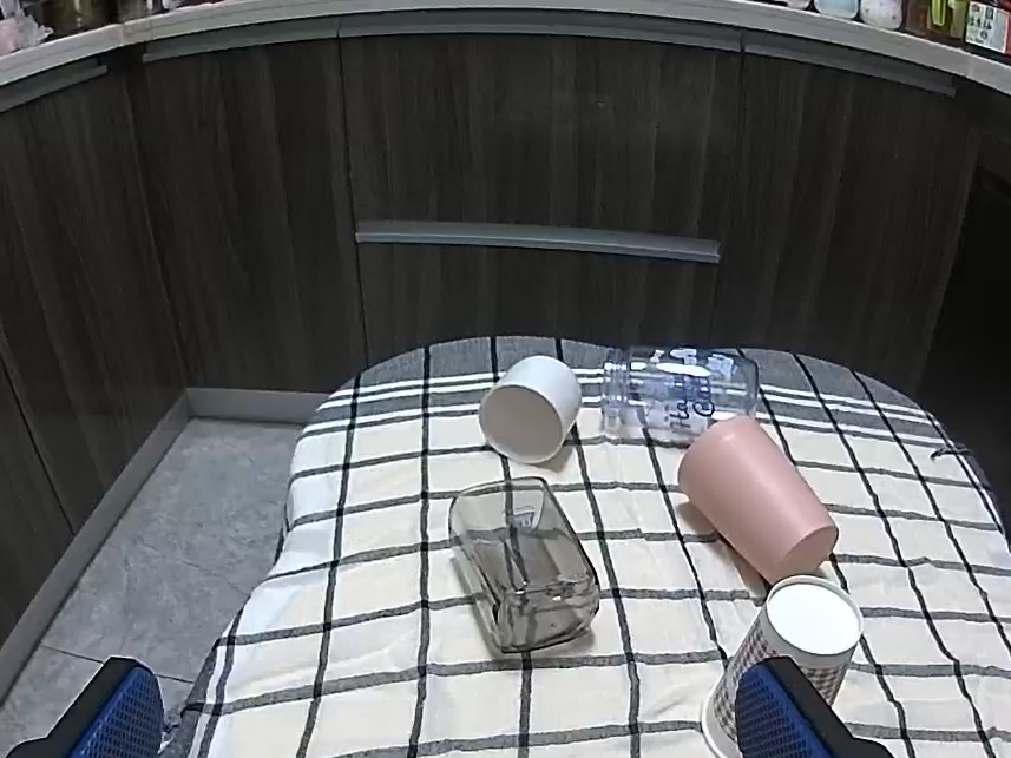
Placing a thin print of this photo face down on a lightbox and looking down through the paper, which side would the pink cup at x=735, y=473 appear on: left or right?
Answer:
Left
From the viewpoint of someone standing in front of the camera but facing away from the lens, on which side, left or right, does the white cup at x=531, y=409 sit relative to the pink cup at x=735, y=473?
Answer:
Left
